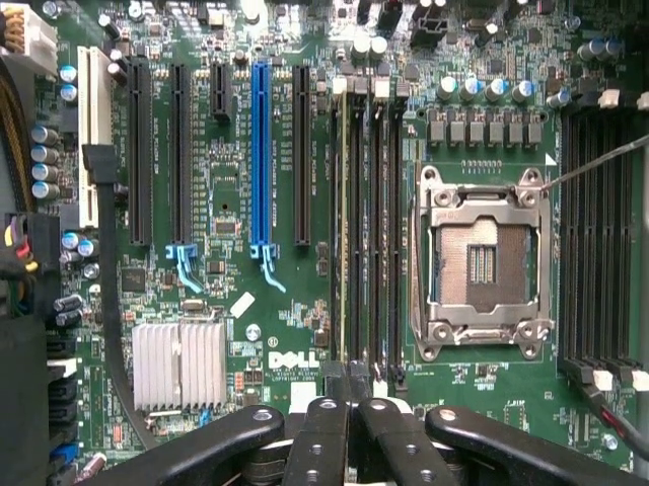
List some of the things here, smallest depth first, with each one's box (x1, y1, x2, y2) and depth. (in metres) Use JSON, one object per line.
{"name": "black flat cable", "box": [82, 145, 158, 450], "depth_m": 0.186}
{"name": "black expansion slot", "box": [128, 57, 152, 246], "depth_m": 0.196}
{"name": "cylindrical capacitor", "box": [30, 126, 59, 146], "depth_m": 0.196}
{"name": "cylindrical capacitor", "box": [55, 309, 83, 327], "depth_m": 0.196}
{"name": "cylindrical capacitor", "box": [31, 163, 59, 182], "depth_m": 0.197}
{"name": "cylindrical capacitor", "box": [31, 181, 60, 199], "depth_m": 0.197}
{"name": "cylindrical capacitor", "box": [98, 14, 122, 42], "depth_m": 0.197}
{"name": "blue expansion slot", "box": [250, 62, 286, 293], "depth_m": 0.198}
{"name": "cylindrical capacitor", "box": [77, 239, 99, 257], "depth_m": 0.198}
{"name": "black expansion slot", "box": [210, 63, 232, 125], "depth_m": 0.200}
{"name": "black expansion slot", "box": [168, 65, 192, 244], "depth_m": 0.200}
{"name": "cylindrical capacitor", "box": [53, 294, 83, 313], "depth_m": 0.201}
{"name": "cylindrical capacitor", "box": [370, 36, 387, 61], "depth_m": 0.204}
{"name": "cylindrical capacitor", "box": [475, 22, 498, 48], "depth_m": 0.205}
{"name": "black expansion slot", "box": [292, 66, 311, 246], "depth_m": 0.205}
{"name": "cylindrical capacitor", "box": [436, 76, 457, 100], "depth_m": 0.206}
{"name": "cylindrical capacitor", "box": [459, 77, 480, 101], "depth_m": 0.206}
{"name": "cylindrical capacitor", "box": [485, 78, 505, 102], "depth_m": 0.207}
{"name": "cylindrical capacitor", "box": [511, 80, 533, 103], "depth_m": 0.208}
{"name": "cylindrical capacitor", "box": [577, 38, 605, 62], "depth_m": 0.210}

